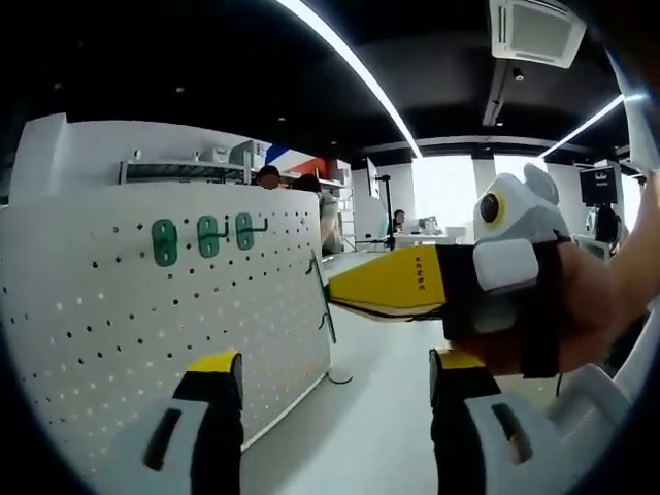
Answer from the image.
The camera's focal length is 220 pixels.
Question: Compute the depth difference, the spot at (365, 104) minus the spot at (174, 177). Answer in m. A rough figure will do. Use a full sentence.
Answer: Along the optical axis, the spot at (365, 104) is offset behind the spot at (174, 177) by 0.8 m.

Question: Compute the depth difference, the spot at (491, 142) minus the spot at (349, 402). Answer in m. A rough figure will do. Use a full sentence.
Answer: Along the optical axis, the spot at (491, 142) is offset behind the spot at (349, 402) by 3.4 m.

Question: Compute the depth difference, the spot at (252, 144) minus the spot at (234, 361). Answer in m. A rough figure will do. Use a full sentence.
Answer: Along the optical axis, the spot at (252, 144) is offset behind the spot at (234, 361) by 2.5 m.

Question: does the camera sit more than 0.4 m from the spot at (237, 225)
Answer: no

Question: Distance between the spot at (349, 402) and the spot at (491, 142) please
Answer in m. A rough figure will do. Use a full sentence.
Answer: A straight line from the spot at (349, 402) to the spot at (491, 142) would be 5.9 m long.

